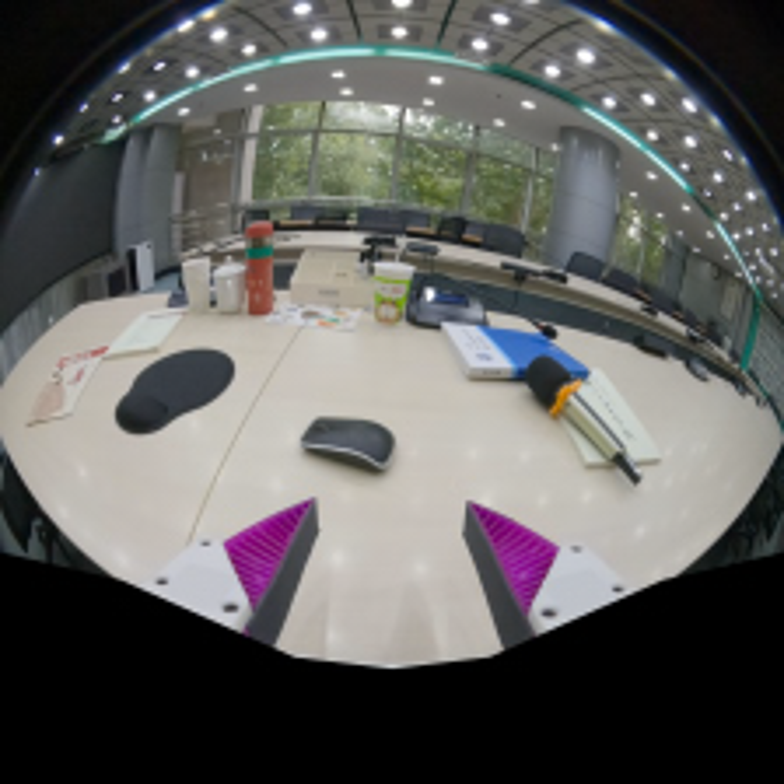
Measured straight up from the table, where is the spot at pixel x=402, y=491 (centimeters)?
0.0 centimetres

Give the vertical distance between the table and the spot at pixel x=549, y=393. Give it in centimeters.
3.7 centimetres

